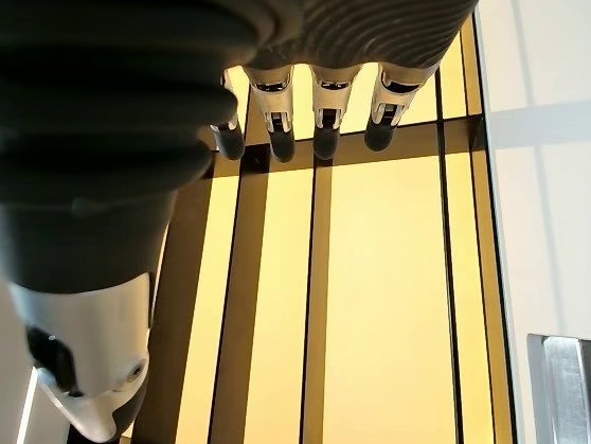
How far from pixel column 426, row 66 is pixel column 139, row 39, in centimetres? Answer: About 8.0 cm, straight-line.
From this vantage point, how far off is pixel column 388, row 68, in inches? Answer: Estimated at 4.2 in.
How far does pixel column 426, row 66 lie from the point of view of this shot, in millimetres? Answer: I'd say 101 mm.
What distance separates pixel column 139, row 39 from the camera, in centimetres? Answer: Its depth is about 5.1 cm.
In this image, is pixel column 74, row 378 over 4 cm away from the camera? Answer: Yes
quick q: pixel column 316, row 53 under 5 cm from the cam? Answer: No
